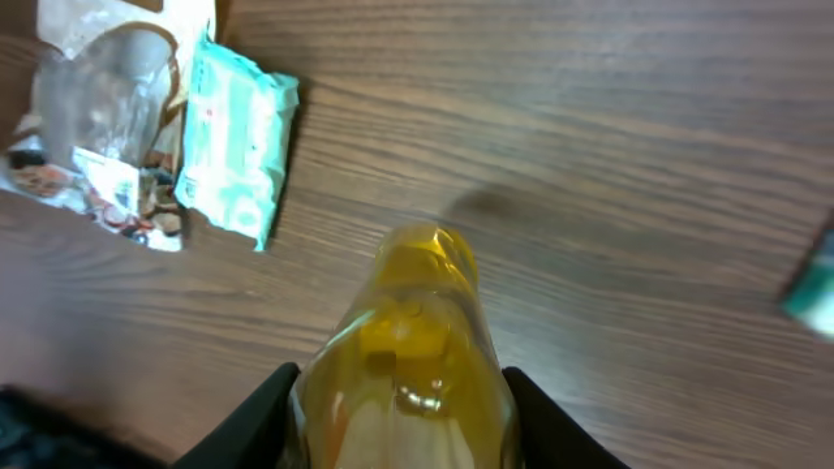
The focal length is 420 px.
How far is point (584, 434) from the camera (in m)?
0.064
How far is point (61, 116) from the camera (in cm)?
29.4
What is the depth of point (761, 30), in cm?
18.4
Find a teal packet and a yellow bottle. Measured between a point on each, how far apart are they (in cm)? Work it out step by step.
Teal packet: at (241, 98), depth ~ 24.3 cm
Yellow bottle: at (400, 397), depth ~ 7.1 cm
Difference in the image plane ~ 14.3 cm
Depth difference = 24.3 - 7.1 = 17.2 cm
Distance = sqrt(difference in the image plane**2 + depth difference**2) = sqrt(14.3**2 + 17.2**2) = 22.4 cm
